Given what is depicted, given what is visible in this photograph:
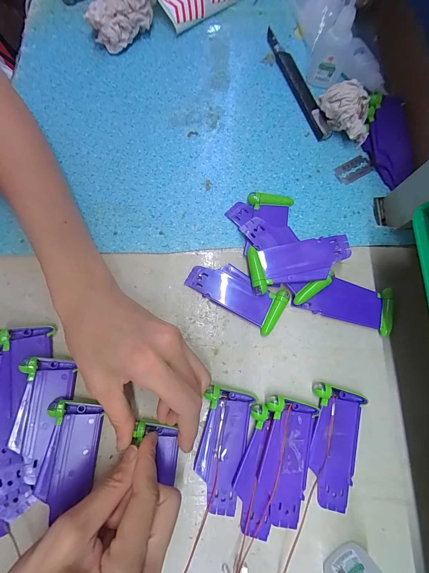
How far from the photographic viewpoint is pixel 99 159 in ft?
0.90

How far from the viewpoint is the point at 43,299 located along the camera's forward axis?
0.785ft

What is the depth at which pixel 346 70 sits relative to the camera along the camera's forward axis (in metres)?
0.29

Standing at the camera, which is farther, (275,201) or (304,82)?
(304,82)

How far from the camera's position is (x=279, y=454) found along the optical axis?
20.7cm

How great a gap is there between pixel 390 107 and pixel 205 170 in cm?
20.2

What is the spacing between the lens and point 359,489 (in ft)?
0.69

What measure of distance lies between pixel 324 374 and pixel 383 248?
137mm

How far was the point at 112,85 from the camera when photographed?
295 mm

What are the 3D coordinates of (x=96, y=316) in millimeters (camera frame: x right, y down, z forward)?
(-85, 21, 188)

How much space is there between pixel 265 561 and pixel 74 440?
0.17m

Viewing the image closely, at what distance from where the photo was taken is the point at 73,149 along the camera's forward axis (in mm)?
275

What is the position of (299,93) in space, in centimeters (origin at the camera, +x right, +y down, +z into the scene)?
(9.3, -21.1, 28.7)

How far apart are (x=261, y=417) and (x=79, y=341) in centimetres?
15.1

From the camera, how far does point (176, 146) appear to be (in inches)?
11.02

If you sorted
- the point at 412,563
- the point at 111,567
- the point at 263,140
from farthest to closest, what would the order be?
the point at 263,140
the point at 412,563
the point at 111,567

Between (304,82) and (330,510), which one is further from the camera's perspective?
(304,82)

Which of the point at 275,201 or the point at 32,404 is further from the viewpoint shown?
the point at 275,201

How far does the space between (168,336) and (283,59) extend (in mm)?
335

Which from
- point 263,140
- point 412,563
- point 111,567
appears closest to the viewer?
point 111,567

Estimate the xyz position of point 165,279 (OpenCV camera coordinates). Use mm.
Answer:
(-46, -7, 248)

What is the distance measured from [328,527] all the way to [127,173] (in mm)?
358

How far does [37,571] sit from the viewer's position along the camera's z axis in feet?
0.45
